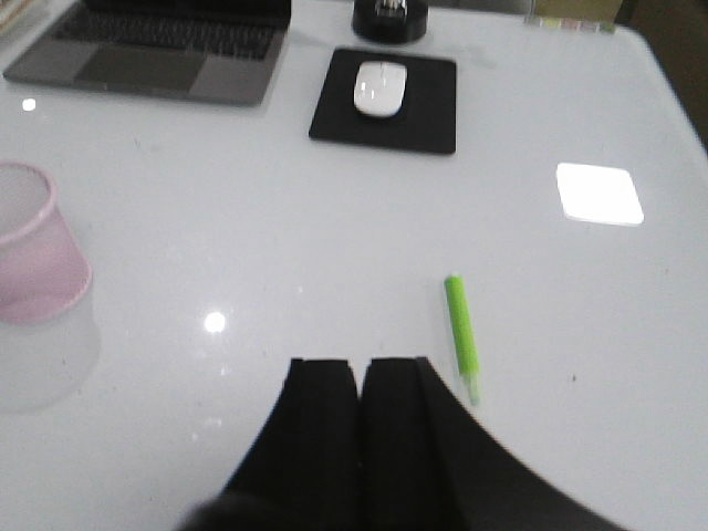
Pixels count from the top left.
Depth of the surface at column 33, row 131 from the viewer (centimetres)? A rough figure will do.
58
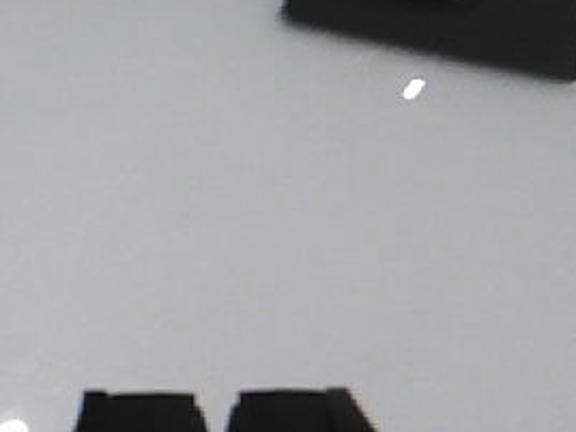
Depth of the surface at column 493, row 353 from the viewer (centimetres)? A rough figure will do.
43
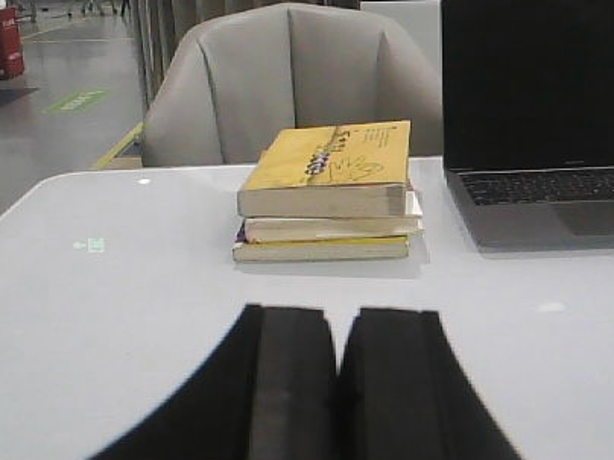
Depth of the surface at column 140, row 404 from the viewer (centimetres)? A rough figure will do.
47
